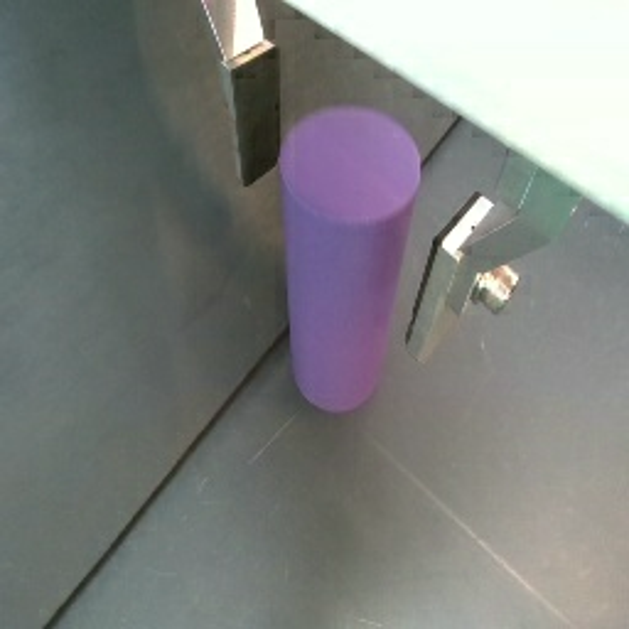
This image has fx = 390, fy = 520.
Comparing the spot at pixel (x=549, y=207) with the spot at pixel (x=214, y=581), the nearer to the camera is the spot at pixel (x=549, y=207).
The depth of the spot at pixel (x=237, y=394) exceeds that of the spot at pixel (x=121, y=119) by 3.9 cm.
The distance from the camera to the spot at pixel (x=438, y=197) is 27.8 cm.
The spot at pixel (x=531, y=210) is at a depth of 9.6 cm.
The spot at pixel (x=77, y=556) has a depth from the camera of 15.8 cm.
